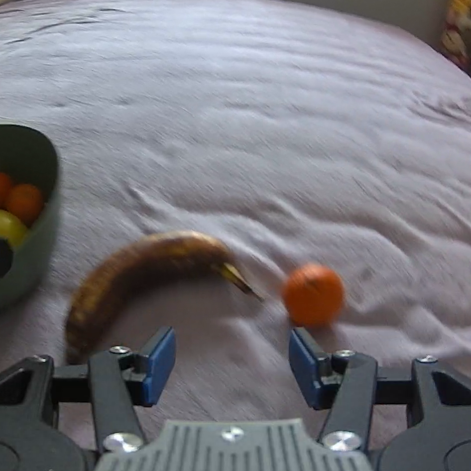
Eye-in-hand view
Input: Splitting the image with a vertical line between the brown banana and the orange at (312,293), is the orange at (312,293) in the right or left part?
Output: right
Input: Shifting the brown banana which way, right or left in the camera view, would widen the horizontal gap between it and the orange at (312,293)?
Output: left
